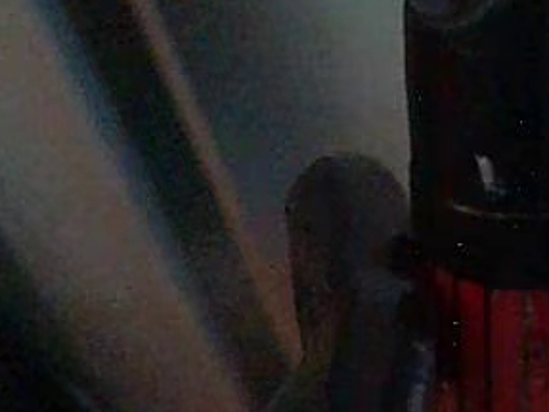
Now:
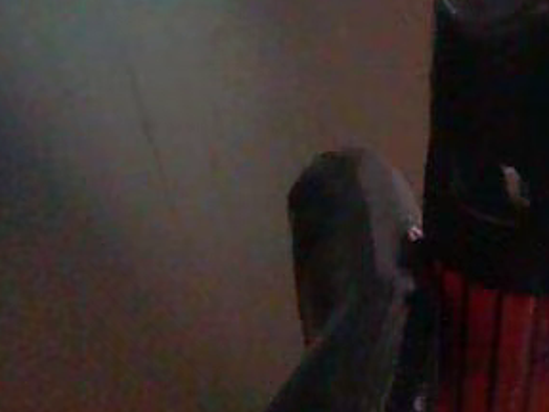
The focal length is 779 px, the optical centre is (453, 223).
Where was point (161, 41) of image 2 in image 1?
hidden
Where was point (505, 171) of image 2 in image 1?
on the gripper
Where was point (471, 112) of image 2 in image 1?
on the gripper
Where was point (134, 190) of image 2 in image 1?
hidden
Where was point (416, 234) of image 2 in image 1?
on the gripper
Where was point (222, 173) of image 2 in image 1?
out of view
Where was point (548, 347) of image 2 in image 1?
on the gripper
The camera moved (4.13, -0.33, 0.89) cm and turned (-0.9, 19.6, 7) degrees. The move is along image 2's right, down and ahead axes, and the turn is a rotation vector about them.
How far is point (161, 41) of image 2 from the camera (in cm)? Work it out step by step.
In image 1: hidden, so can't triangulate
Depth: about 35.9 cm
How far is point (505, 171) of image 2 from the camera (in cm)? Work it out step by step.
In image 1: it moves with the camera, so can't triangulate
Depth: about 7.8 cm
